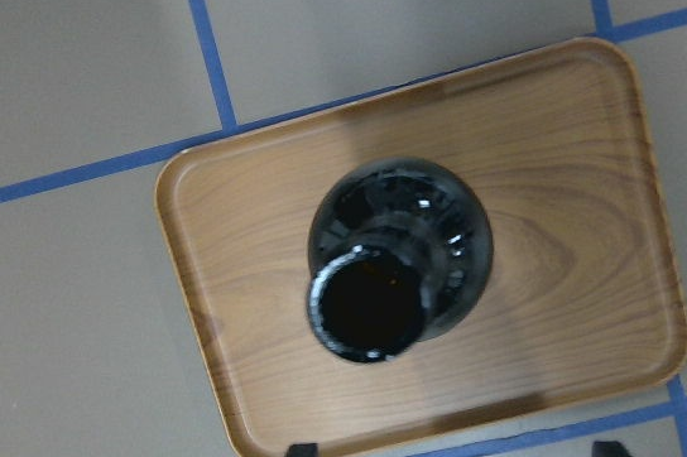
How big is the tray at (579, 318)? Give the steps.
True size ≈ 31.4 cm
Opposite edges: (193, 324), (661, 199)
Size in the image = √((661 − 193)² + (324 − 199)²) = 484 px
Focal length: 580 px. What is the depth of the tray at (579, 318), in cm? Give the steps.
Depth = focal length × true size / size in the image = 580 × 31.4 / 484 = 37.6 cm
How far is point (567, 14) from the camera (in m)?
0.358
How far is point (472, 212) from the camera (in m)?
0.228
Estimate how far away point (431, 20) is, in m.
0.362
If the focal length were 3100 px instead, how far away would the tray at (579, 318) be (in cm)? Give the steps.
Depth = focal length × true size / size in the image = 3100 × 31.4 / 484 = 201.1 cm
